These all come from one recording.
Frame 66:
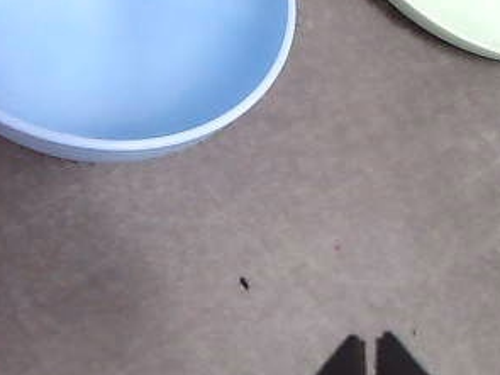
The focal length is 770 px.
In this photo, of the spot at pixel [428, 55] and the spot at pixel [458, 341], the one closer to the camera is the spot at pixel [458, 341].
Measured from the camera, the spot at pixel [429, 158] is 13.8 inches away.
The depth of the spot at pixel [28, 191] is 11.8 inches.
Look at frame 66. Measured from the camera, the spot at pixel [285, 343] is 11.9 inches away.
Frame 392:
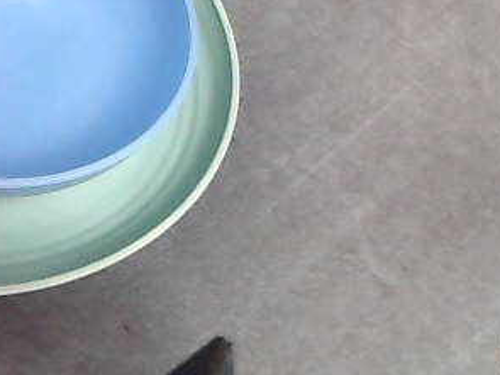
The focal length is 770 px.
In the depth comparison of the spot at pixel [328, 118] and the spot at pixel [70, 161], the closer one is the spot at pixel [70, 161].
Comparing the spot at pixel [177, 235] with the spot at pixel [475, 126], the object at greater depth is the spot at pixel [475, 126].
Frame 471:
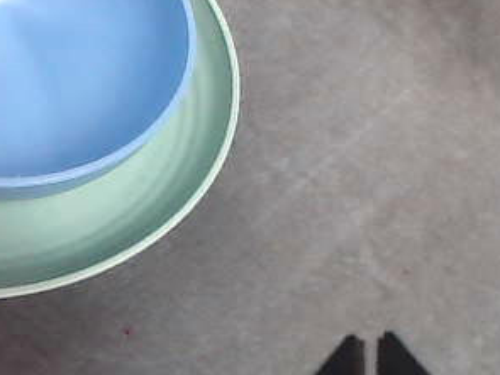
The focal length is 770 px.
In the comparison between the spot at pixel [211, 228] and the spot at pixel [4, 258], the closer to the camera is the spot at pixel [4, 258].
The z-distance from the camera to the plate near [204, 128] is 12.2 inches.
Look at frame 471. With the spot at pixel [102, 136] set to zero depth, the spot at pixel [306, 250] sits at 2.0 inches.
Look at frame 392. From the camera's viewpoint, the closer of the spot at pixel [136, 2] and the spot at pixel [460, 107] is the spot at pixel [136, 2].
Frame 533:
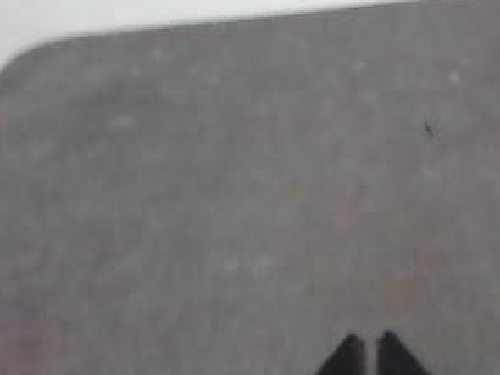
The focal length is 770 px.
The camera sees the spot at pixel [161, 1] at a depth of 28.0 inches.
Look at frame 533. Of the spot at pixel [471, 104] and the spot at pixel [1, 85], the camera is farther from the spot at pixel [1, 85].
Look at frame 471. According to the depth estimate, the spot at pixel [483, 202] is 15.2 inches from the camera.
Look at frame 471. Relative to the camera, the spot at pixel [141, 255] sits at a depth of 13.0 inches.
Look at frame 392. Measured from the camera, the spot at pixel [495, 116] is 16.2 inches away.
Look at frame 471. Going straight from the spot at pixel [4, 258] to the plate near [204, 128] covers 3.4 inches.
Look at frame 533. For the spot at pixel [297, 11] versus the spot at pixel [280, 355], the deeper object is the spot at pixel [297, 11].
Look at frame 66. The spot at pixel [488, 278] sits 13.3 inches from the camera.
